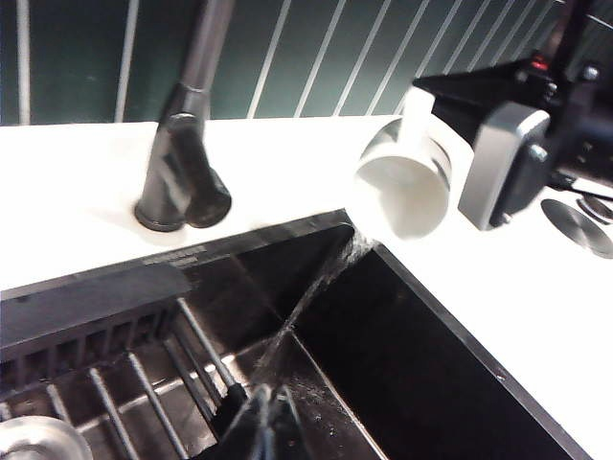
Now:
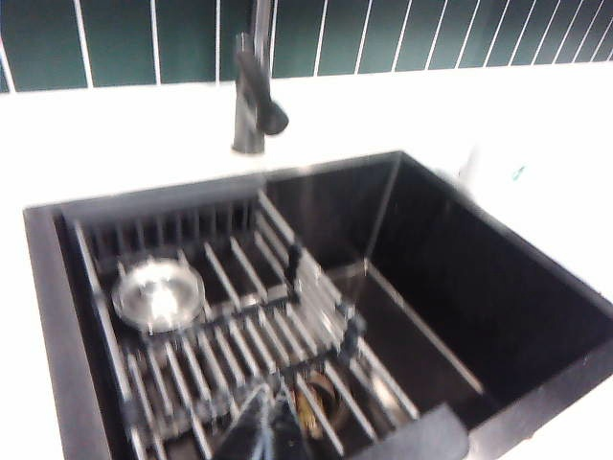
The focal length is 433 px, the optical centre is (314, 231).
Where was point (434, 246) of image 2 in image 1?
[375, 335]
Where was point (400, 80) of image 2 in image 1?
[343, 127]
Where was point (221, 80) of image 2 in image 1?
[127, 120]
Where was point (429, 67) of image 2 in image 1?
[372, 113]
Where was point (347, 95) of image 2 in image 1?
[284, 137]
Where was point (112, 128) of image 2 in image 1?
out of view
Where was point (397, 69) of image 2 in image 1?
[340, 114]
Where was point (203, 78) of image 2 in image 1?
[98, 112]
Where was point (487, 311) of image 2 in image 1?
[430, 419]
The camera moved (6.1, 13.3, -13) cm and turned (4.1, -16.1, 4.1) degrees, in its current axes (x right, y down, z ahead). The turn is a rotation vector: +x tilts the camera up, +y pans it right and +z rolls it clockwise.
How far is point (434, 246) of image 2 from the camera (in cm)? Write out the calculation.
In image 1: (375, 335)
Lens distortion: small
Corrected for the turn = (375, 335) rotated by (-4.1, 16.1, -4.1) degrees = (520, 370)
Shift in y = 370 - 246 = 124 px
Pixels from centre = 370 - 231 = 139 px
Depth = (focal length * move down - pixels from centre * move ahead) / shift = (433 * 13.3 - 139 * (-13)) / 124 = (5758.9 - (-1807)) / 124 = 7565.9 / 124 = 61.0 cm
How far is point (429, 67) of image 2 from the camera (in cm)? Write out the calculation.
In image 1: (372, 113)
Lens distortion: small
Corrected for the turn = (372, 113) rotated by (-4.1, 16.1, -4.1) degrees = (494, 129)
Shift in x = 494 - 429 = 65 px
Pixels from centre = 494 - 314 = 180 px
Depth = (focal length * move right - pixels from centre * move ahead) / shift = (433 * 6.1 - 180 * (-13)) / 65 = (2641.3 - (-2340)) / 65 = 4981.3 / 65 = 76.6 cm
